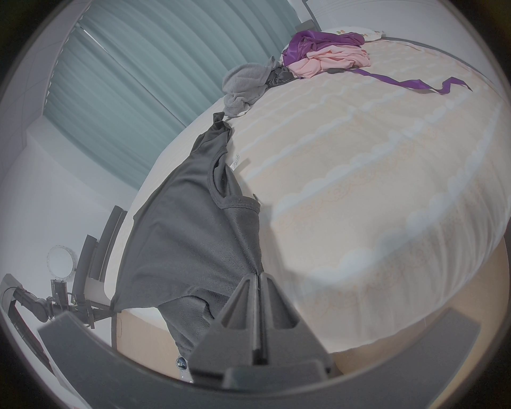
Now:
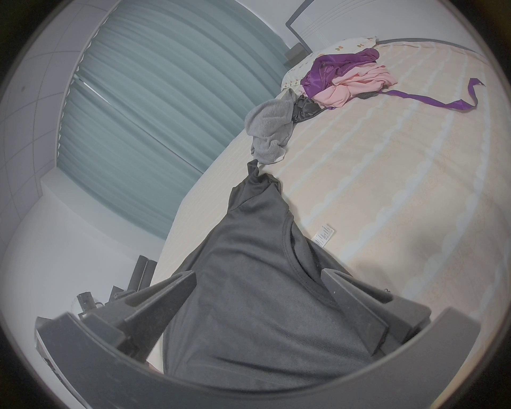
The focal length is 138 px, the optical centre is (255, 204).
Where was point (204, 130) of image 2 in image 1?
[195, 84]
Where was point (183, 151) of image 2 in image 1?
[170, 103]
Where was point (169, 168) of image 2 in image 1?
[153, 119]
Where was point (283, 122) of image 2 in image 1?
[256, 84]
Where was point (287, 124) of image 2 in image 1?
[259, 86]
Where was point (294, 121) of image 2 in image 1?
[268, 85]
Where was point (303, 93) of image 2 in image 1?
[282, 62]
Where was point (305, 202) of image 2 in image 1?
[241, 143]
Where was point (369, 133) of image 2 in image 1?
[313, 96]
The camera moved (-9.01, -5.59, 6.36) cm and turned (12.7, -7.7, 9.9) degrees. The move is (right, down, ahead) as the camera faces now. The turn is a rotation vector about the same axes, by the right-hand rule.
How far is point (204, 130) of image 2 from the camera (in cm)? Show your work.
Match in image 1: (195, 84)
Lens distortion: too large to triangulate
Estimated depth ≈ 136.5 cm
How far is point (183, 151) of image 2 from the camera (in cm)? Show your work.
Match in image 1: (170, 103)
Lens distortion: too large to triangulate
Estimated depth ≈ 146.8 cm
